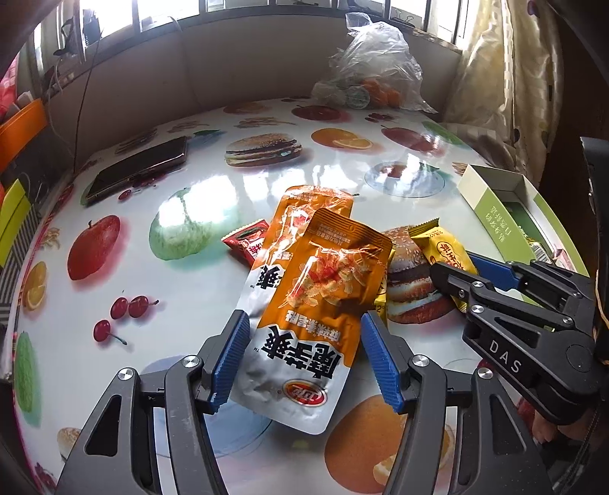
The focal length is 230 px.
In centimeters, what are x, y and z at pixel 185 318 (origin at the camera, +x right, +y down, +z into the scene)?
(-7.8, 4.1, 13.7)

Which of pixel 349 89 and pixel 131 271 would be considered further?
pixel 349 89

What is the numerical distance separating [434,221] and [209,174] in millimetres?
225

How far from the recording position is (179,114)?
0.368m

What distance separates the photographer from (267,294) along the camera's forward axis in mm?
125

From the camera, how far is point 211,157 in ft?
0.825

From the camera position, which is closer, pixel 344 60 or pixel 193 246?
pixel 193 246

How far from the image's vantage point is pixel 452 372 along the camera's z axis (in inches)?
2.72

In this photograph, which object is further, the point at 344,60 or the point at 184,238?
the point at 344,60

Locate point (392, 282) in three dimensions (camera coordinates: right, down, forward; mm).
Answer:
(63, 19, 156)

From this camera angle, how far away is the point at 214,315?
14.0cm

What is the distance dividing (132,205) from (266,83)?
1.226ft

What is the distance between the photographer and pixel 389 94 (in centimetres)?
35.8

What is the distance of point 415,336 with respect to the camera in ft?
0.435

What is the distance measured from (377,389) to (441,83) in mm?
790

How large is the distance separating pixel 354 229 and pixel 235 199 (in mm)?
117

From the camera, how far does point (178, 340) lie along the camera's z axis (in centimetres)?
12.8

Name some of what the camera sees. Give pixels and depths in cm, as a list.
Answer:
- orange-and-silver foil pouch (316,305): 11.8 cm
- small red sachet (246,242): 15.6 cm
